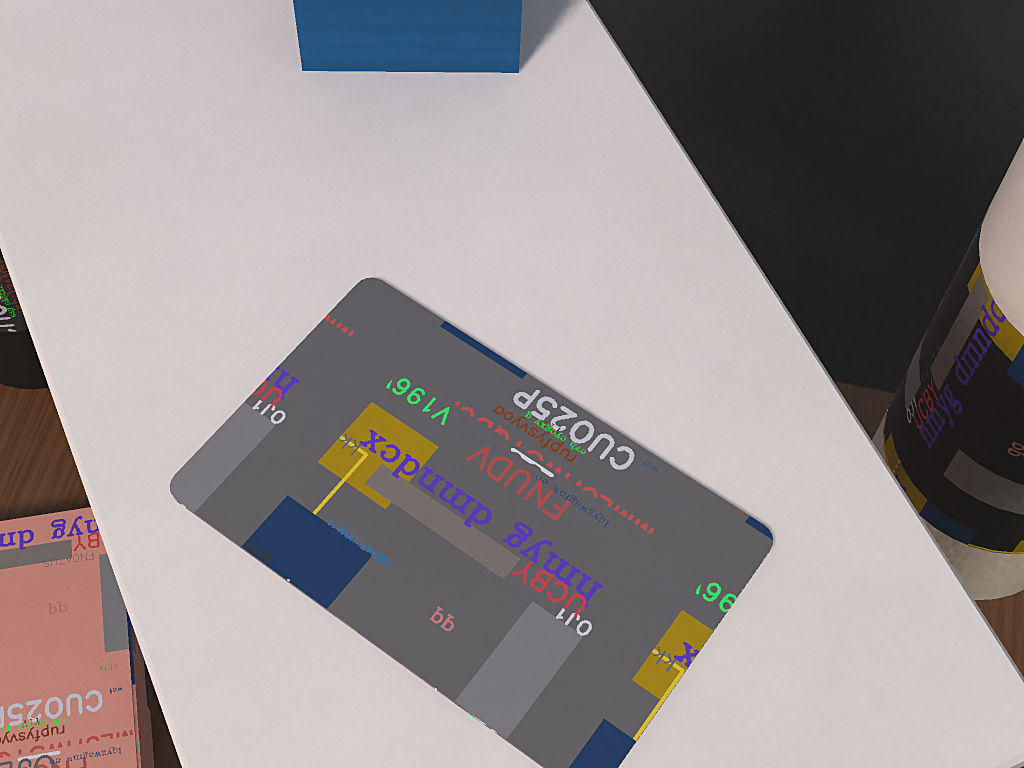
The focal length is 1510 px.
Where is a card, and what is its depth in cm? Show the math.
Location: (476, 527)
Edges: (269, 376), (686, 669)
Size in pixels = √((686 - 269)² + (669 - 376)²) = 510 px
True size ≈ 8.6 cm
Depth = focal length · true size / size in pixels = 1510 · 8.6 / 510 = 25.5 cm
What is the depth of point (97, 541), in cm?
50.1
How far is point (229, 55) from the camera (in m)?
0.296
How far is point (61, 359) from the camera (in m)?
0.260
